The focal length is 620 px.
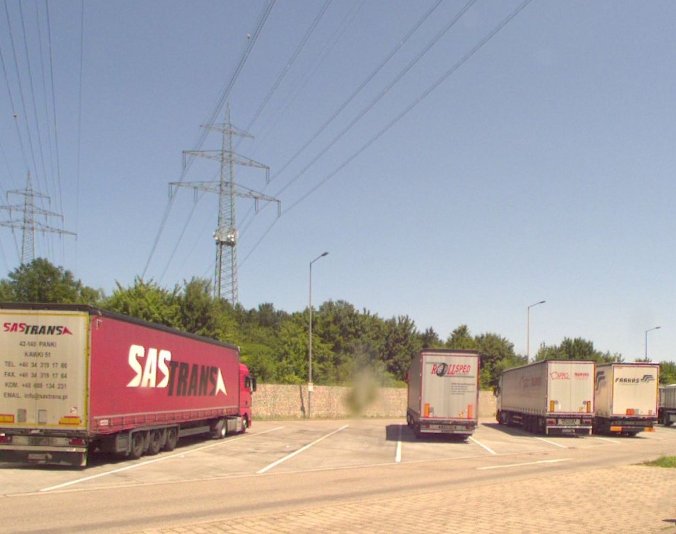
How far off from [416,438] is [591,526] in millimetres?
21866

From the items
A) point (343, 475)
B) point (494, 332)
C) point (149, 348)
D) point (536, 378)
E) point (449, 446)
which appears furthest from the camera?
point (494, 332)

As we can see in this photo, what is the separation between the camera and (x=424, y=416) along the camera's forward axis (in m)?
25.9

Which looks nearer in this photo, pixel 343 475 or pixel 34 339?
pixel 343 475

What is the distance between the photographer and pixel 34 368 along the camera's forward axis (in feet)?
51.0

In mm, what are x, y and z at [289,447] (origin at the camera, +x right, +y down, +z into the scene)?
(-1786, 6502, 22200)

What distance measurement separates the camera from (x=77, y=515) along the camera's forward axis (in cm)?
891

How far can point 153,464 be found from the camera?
54.7 ft

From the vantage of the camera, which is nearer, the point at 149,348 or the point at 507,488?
the point at 507,488

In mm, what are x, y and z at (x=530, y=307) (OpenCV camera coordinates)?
(21319, 4281, 67752)

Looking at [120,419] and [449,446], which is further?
[449,446]

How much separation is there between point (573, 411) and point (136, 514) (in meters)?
26.4

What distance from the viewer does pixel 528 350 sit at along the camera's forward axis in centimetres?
6685

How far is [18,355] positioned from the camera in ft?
51.5

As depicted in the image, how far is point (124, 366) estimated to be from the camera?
17.4m

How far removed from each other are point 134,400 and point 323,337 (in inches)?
1617

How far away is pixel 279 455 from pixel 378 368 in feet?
126

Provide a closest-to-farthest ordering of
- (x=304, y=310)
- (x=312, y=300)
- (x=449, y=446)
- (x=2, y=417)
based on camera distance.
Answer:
(x=2, y=417)
(x=449, y=446)
(x=312, y=300)
(x=304, y=310)

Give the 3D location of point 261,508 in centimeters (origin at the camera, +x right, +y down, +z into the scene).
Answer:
(-117, 360, 907)

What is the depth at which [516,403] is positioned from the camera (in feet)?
126

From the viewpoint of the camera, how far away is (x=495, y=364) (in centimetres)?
6876

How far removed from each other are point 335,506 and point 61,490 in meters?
6.84

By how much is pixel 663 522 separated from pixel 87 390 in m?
13.0
